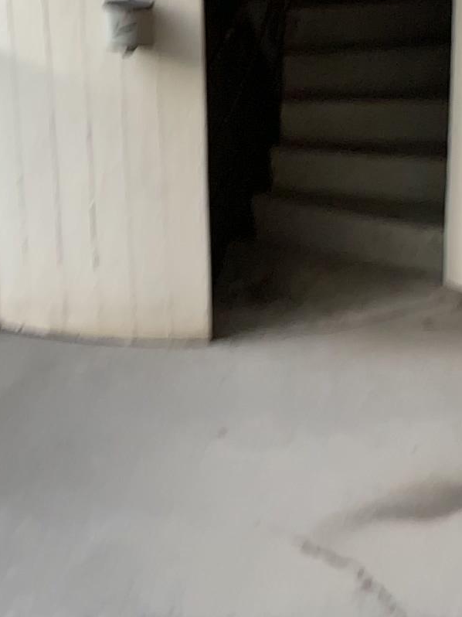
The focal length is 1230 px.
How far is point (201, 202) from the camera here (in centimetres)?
400

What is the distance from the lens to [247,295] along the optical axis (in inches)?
180

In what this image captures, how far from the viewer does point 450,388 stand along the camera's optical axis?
3796 mm

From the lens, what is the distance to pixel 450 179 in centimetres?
453

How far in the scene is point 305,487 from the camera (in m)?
3.26

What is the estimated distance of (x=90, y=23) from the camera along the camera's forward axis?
384 cm

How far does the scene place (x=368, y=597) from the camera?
2786mm

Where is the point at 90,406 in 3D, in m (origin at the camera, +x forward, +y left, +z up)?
(3.72, 0.41, -0.28)

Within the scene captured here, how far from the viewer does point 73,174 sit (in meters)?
4.04

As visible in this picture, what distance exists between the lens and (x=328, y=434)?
3.53 m
